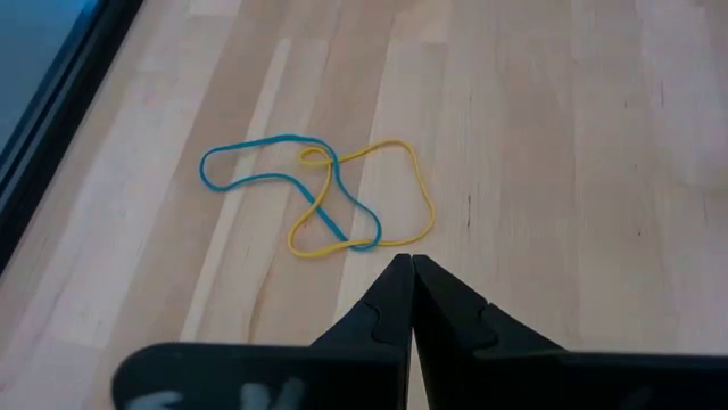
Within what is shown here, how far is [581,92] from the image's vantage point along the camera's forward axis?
26.3 centimetres

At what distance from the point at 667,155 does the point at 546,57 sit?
0.107 m

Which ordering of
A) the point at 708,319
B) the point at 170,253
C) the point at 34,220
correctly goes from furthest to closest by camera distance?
the point at 34,220, the point at 170,253, the point at 708,319

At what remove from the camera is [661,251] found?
8.57 inches

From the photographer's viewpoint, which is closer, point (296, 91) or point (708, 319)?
point (708, 319)

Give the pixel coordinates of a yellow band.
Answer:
(324, 194)

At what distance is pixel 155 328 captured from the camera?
23.2 cm

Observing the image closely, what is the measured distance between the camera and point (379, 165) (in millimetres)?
258

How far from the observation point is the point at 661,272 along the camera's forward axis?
0.213 metres

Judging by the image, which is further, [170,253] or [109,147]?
[109,147]

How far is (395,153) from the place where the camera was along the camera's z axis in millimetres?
260

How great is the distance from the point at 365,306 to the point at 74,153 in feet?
1.063

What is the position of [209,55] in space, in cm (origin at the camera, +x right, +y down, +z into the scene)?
(-13.5, -13.2, 31.3)

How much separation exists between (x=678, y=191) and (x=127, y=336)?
360mm

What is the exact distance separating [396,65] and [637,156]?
0.592 ft

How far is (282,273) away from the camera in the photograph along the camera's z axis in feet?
0.776

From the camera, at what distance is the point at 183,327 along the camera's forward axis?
0.231 meters

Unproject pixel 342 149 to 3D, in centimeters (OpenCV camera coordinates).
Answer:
(-1.7, -4.3, 26.6)
